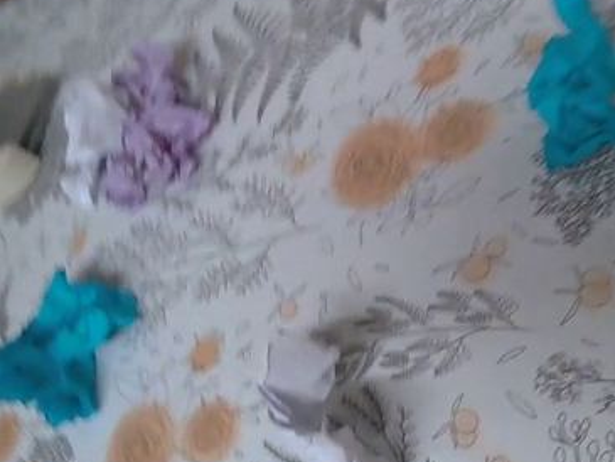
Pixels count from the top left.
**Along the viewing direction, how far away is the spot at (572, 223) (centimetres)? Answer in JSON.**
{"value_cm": 24.2}

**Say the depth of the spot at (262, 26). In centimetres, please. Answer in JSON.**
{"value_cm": 39.7}

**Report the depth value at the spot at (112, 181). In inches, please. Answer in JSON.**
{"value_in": 14.8}

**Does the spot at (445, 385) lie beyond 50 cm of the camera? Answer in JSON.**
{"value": false}

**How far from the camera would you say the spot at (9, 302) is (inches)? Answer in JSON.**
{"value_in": 16.6}

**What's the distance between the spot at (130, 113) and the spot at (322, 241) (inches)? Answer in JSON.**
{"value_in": 6.3}

